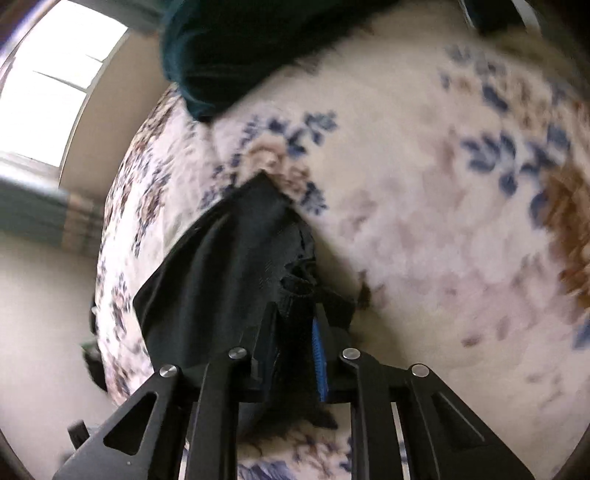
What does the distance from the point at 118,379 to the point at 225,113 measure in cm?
76.9

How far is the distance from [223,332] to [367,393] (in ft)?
0.640

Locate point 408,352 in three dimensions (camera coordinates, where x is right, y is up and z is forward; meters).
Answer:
(0.092, -0.081, 0.149)

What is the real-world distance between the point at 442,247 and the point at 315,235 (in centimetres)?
12.1

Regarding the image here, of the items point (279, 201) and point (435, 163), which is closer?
point (435, 163)

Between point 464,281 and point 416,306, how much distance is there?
45 mm

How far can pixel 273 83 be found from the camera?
318 mm

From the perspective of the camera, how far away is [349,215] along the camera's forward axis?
207mm

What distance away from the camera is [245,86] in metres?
0.350

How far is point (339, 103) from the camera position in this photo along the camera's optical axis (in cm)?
23.2

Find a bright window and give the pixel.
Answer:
[48,85]

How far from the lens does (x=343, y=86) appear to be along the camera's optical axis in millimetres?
234

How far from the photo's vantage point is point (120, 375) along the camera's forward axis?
440mm

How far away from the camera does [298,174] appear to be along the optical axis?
0.808 ft

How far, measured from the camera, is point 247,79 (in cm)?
34.0

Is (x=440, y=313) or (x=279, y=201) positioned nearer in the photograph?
(x=440, y=313)

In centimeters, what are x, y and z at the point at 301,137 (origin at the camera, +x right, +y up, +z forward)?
(1.3, 13.6, 25.5)

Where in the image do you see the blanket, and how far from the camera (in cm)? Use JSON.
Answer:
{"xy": [424, 222], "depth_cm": 16.5}

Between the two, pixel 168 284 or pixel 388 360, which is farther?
pixel 168 284

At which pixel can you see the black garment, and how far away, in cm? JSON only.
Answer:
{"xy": [229, 266], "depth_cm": 24.7}
